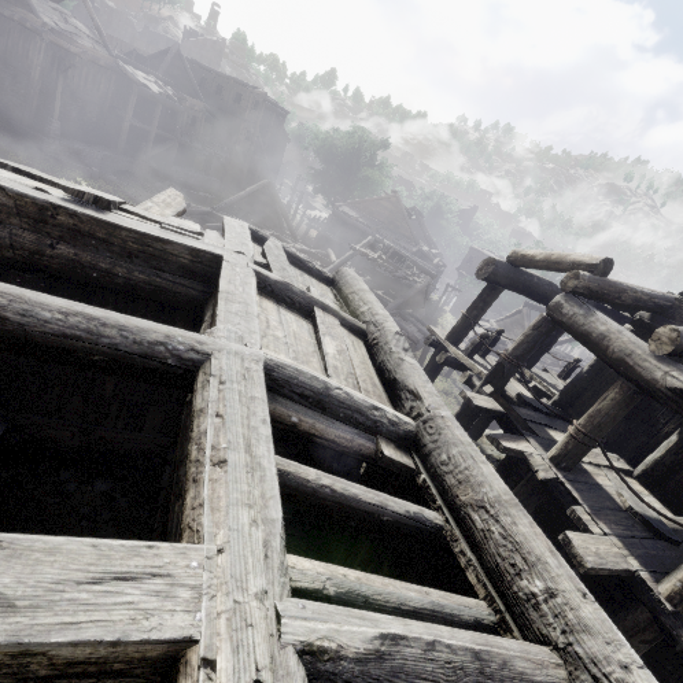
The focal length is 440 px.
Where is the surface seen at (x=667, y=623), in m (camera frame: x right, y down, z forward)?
(3.68, 3.18, 4.74)

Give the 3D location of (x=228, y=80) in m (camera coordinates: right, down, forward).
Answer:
(-10.93, -25.22, 44.16)

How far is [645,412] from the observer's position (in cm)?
806

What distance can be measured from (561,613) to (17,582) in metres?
2.75

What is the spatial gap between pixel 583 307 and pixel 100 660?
798 cm

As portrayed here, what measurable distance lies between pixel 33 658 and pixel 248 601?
2.21 ft

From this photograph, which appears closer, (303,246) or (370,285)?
(370,285)

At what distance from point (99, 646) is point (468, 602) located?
2.21m

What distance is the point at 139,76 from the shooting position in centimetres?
3237

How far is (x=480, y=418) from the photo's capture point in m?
12.5

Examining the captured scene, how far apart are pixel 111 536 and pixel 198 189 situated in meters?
38.8

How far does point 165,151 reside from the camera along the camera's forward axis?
1547 inches

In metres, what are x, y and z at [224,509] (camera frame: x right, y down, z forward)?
(-0.54, 0.77, 1.99)

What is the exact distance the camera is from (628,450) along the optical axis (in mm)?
8086

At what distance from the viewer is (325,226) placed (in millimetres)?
43540

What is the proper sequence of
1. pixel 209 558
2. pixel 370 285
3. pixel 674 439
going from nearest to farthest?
pixel 209 558 → pixel 674 439 → pixel 370 285

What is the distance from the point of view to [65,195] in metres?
5.12

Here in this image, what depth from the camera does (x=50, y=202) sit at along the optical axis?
4709 mm

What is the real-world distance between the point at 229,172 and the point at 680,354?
4622 centimetres

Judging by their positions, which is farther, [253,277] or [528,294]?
[528,294]

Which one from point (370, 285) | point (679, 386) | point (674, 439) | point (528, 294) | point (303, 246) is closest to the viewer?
point (679, 386)

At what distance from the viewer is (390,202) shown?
43652 mm

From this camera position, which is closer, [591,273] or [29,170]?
[29,170]
